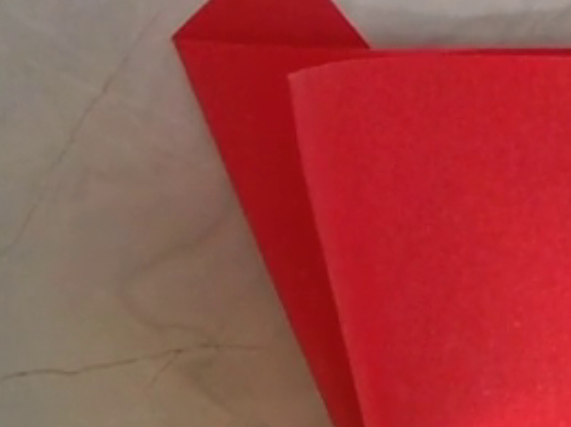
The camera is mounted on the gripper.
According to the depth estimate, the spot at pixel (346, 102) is 3.5 in from the camera.
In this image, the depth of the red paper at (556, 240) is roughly 4.1 in.
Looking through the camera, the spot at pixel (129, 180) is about 3.4 in away.
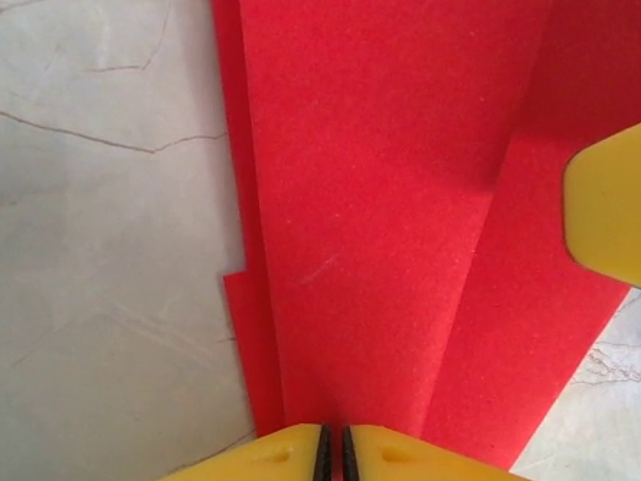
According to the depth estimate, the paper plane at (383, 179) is 3.6 in from the camera.
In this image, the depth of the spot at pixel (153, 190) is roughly 3.3 in.
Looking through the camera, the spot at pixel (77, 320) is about 3.1 in away.
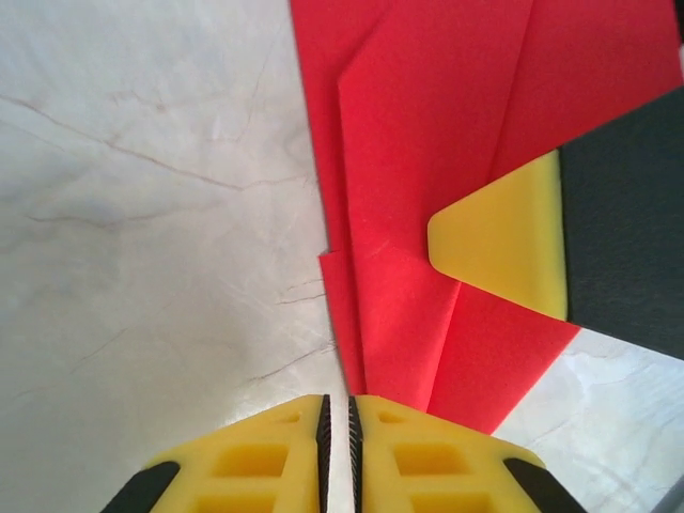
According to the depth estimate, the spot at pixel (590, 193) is 3.1 in from the camera.
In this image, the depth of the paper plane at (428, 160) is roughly 4.8 in.
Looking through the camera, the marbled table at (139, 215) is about 3.7 in away.
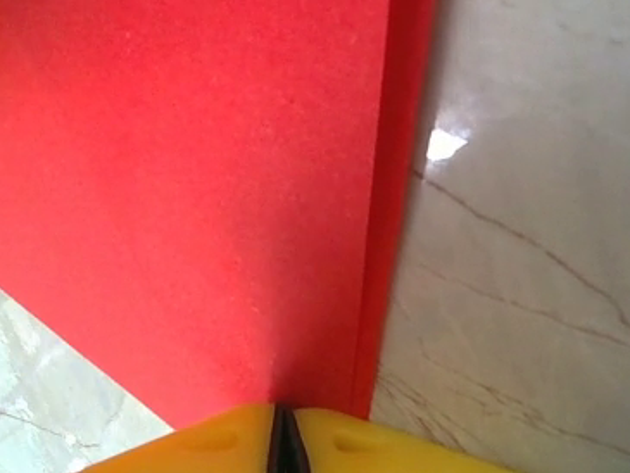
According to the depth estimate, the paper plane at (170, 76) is 3.0 in from the camera.
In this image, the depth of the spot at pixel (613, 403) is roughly 2.5 in.
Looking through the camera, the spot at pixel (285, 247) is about 3.0 in away.
